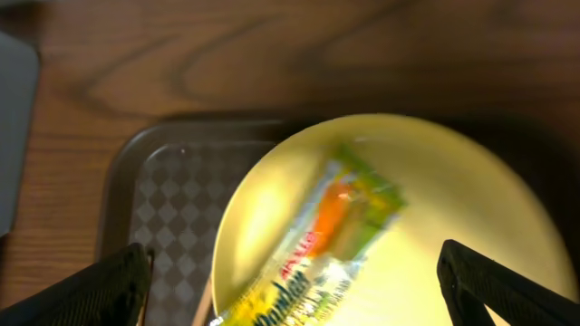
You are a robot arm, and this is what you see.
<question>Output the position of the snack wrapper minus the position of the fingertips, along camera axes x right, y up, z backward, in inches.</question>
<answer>(0.1, -1.7, -2.9)</answer>
